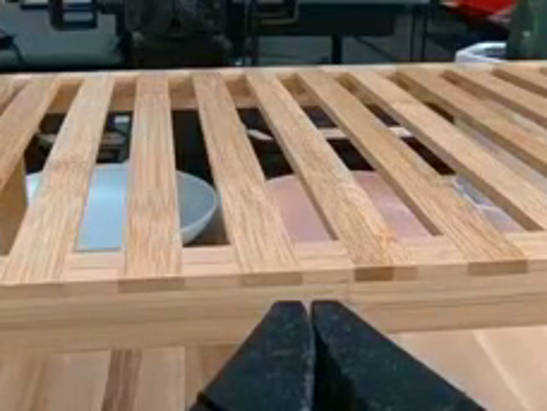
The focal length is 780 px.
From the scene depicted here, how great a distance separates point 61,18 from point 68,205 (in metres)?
0.41

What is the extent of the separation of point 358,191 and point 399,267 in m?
0.05

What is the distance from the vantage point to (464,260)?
188 millimetres

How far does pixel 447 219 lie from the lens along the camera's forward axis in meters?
0.21

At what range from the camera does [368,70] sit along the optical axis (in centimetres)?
41.3

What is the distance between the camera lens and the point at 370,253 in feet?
0.63

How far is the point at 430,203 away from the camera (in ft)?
0.74

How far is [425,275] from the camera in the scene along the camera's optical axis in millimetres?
187

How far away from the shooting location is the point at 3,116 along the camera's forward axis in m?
0.32

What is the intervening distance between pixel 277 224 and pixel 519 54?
0.48 metres

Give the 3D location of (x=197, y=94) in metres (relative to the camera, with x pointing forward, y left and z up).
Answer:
(0.350, 0.034, 0.050)

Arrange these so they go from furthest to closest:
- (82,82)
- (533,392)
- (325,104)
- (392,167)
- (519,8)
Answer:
1. (519,8)
2. (533,392)
3. (82,82)
4. (325,104)
5. (392,167)

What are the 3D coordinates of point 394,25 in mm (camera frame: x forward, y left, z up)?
(1141, -174, 261)

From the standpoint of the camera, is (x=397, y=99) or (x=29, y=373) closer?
(x=397, y=99)

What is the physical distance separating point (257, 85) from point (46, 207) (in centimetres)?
17.5

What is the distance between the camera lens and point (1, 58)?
3.571ft

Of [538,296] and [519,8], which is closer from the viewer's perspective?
[538,296]

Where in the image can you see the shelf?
(344, 159)
